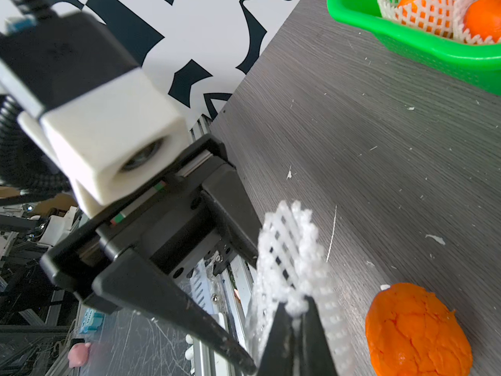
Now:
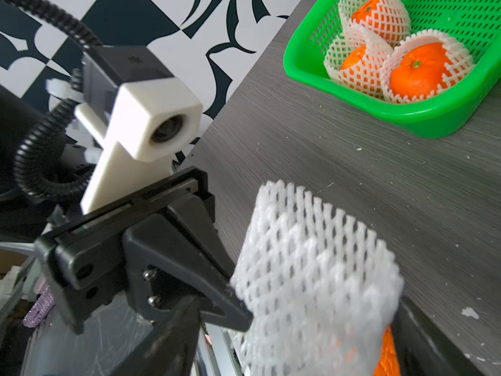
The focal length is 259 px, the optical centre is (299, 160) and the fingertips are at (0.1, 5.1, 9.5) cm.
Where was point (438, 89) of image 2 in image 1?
out of view
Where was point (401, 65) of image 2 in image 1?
out of view
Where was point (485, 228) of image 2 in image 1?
out of view
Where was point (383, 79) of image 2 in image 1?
[456, 16]
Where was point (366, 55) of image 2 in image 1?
out of view
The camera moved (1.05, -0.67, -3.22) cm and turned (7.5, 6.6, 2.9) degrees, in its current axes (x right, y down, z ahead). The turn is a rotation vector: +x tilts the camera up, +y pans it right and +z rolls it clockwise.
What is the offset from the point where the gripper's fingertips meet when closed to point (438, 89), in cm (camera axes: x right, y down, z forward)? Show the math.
In image 1: out of view, so can't triangulate
Depth: about 22.5 cm
Right of the camera: about 12.1 cm
Down from the camera: about -5.8 cm
From the fingertips = (right, down, depth) - fingertips = (12.1, -5.8, 22.5) - (0.1, 5.1, 9.5) = (12.0, -10.9, 13.0) cm
Would the fingertips close on that exact spot? no
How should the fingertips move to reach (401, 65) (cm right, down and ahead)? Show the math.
In image 1: out of view, so can't triangulate
Depth: about 25.1 cm
Right of the camera: about 9.9 cm
Down from the camera: about -8.6 cm
From the fingertips = (right, down, depth) - fingertips = (9.9, -8.6, 25.1) - (0.1, 5.1, 9.5) = (9.8, -13.7, 15.6) cm
Would the fingertips close on that exact spot? no
